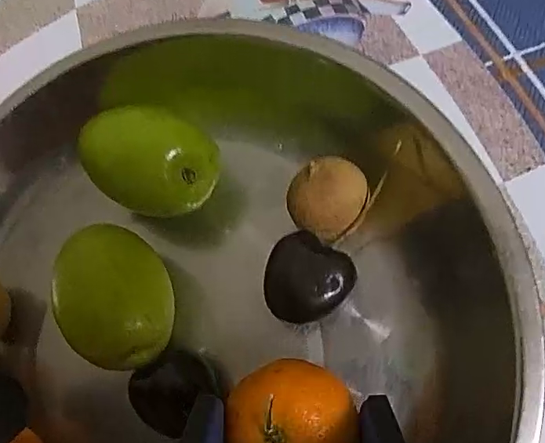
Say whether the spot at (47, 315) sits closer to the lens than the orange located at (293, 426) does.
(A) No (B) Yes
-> A
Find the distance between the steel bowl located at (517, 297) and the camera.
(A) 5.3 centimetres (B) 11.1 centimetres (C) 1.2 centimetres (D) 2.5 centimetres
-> B
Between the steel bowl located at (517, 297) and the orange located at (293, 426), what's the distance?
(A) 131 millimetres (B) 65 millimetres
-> B
